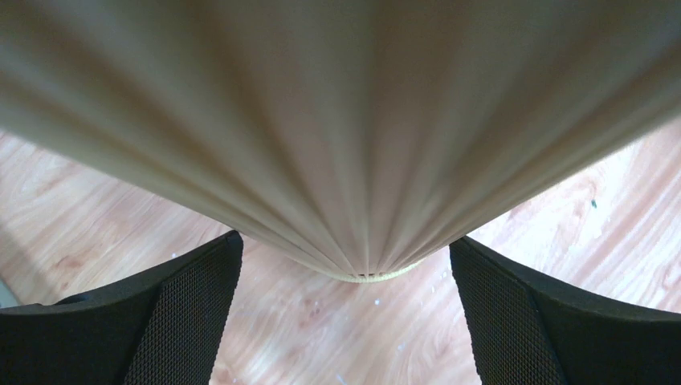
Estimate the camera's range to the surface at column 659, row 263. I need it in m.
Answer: About 0.281 metres
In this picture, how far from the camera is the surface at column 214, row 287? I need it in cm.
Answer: About 11.8 centimetres
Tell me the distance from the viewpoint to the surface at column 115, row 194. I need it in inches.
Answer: About 12.6 inches
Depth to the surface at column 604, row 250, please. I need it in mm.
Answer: About 285 millimetres
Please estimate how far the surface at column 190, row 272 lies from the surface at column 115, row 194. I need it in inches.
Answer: About 11.0 inches
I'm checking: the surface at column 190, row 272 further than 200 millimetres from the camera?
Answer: No
